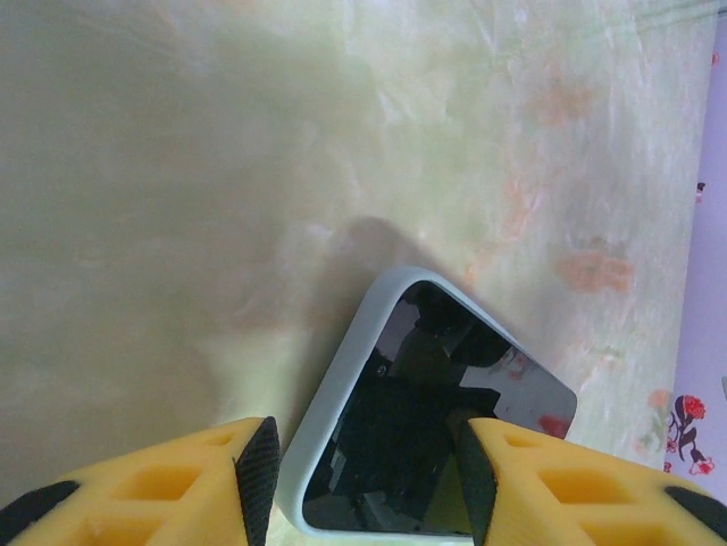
**Question:** If I drew a straight line from the pale grey phone case at pixel (342, 377) to the spot at (30, 178), how long would it be? A rough figure will do.
**Answer:** 76 mm

**Question:** depth of the spot at (491, 218)
A rough figure will do.
**Answer:** 181 mm

**Question:** Is the pale grey phone case at pixel (342, 377) or the spot at (467, 44) the nearer one?
**Answer:** the pale grey phone case at pixel (342, 377)

**Question:** Between the spot at (184, 404) and the spot at (491, 218), what's the distance? A rough figure will do.
**Answer:** 135 mm

**Question:** Which is nearest the camera out of the spot at (30, 178) and the spot at (435, 311)?
**Answer:** the spot at (30, 178)

**Question:** Can you measure the spot at (435, 311) to the spot at (166, 143)? A rough figure will do.
**Answer:** 83 mm

**Question:** what depth is the spot at (184, 404) at
A rough figure will do.
**Answer:** 93 mm

**Question:** Distance from camera: which is greater, the spot at (604, 21) or the spot at (166, 143)?
**Answer:** the spot at (604, 21)

